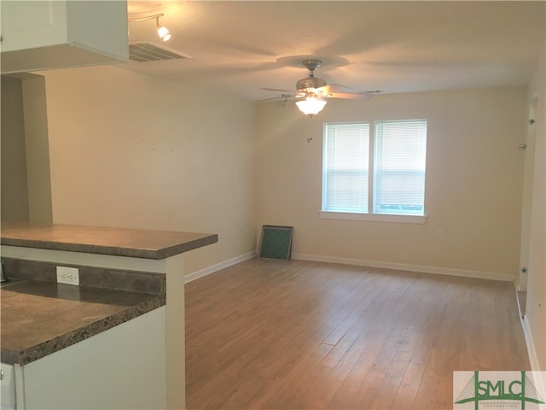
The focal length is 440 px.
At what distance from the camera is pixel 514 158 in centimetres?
521

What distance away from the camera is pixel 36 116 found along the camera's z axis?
3.56m

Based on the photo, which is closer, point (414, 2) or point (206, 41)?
point (414, 2)

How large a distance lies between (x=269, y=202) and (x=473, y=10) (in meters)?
4.38

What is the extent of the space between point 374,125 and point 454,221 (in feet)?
5.32

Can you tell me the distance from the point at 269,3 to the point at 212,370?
2.37m

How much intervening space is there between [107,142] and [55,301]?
2.74 m

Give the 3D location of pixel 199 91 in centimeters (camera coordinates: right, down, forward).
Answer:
(-90, -137, 530)

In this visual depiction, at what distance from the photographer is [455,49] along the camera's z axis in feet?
11.4

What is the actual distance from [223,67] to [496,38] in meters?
2.33

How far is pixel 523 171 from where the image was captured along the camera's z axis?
516 centimetres

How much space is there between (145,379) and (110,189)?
110 inches

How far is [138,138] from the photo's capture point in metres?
4.45

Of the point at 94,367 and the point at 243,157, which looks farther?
the point at 243,157

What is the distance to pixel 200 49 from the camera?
3.49 metres

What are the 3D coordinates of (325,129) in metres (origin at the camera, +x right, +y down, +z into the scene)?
(0.75, -1.08, 6.23)

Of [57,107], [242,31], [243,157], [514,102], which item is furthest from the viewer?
[243,157]

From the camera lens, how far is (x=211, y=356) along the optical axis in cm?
319

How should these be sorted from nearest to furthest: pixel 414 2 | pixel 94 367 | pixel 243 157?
pixel 94 367
pixel 414 2
pixel 243 157

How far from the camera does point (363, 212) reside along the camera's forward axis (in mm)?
6109

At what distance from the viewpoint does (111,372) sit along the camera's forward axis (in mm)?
1535

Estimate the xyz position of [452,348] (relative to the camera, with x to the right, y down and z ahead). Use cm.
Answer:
(138, 110, 334)

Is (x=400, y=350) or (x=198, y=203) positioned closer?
(x=400, y=350)
